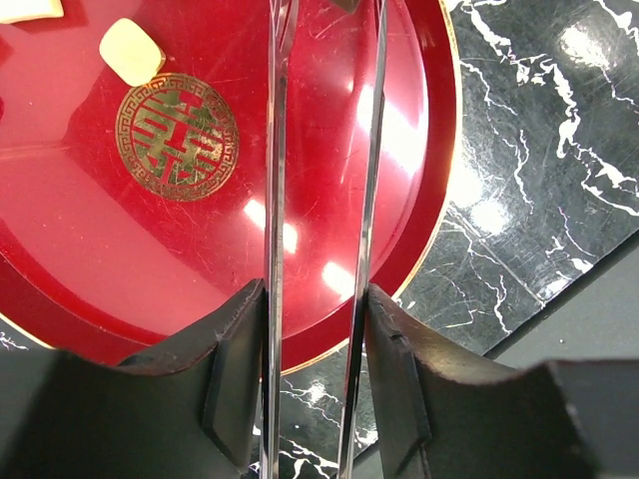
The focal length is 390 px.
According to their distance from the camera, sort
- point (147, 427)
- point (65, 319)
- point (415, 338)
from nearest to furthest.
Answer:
point (147, 427), point (415, 338), point (65, 319)

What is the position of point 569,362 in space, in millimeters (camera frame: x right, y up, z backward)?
(22, -11, -34)

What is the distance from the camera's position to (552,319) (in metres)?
0.252

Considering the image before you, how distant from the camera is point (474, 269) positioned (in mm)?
244

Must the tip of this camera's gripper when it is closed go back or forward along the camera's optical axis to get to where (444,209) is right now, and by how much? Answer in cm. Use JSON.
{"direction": "forward", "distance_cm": 5.4}

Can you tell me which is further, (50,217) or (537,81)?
(50,217)

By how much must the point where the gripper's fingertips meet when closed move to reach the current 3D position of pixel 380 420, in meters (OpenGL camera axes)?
(0.019, -0.032, 0.037)

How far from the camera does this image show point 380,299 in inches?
4.94

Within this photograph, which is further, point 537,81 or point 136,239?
point 136,239

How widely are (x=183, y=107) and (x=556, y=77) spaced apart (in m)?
0.203

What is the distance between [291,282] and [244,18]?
15.0 centimetres

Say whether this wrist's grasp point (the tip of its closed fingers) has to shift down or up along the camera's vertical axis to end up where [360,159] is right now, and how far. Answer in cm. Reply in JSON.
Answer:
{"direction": "up", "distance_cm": 6.7}

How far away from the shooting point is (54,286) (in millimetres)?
250

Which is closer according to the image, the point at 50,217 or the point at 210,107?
the point at 210,107

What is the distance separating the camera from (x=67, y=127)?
218 millimetres

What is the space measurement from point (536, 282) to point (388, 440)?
19.2 centimetres

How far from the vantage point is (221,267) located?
0.244 m

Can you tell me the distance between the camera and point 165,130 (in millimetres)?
216

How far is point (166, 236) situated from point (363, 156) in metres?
0.128

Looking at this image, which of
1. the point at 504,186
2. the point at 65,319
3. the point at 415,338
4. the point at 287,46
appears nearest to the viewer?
the point at 415,338

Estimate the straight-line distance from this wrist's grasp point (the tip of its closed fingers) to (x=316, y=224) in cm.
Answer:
8.9

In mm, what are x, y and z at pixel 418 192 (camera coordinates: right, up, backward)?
(56, 29, -221)

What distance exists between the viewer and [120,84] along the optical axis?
21.0 cm

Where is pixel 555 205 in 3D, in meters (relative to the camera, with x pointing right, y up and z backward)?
(0.139, 0.023, -0.229)

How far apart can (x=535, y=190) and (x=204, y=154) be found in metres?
0.193

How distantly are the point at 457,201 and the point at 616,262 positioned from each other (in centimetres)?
10.9

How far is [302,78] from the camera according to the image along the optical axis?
8.14 inches
